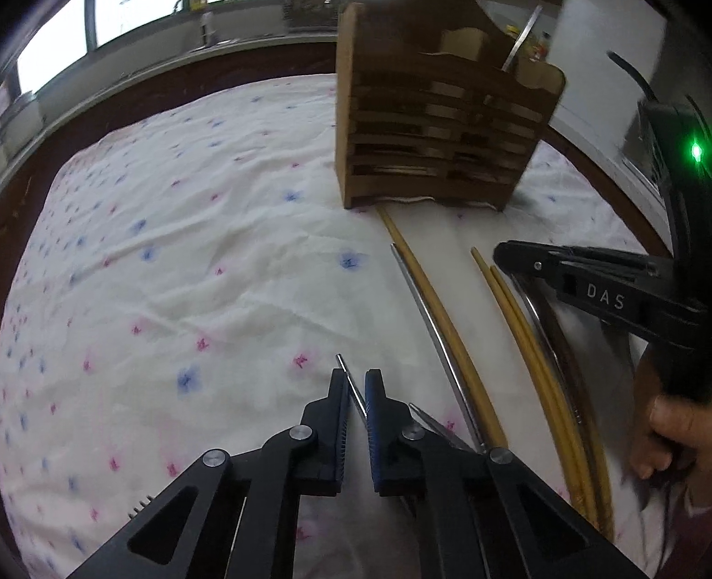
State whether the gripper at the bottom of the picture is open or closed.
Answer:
Slightly open
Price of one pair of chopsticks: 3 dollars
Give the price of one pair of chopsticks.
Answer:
3 dollars
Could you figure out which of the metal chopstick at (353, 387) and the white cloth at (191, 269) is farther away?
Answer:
The white cloth is further away.
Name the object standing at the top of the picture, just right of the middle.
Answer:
It is a brown slatted utensil holder.
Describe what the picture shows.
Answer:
A black gripper reaches over a table with a white speckled cloth, where wooden and metal chopsticks lie near a brown slatted holder while a hand holds a black device at the right.
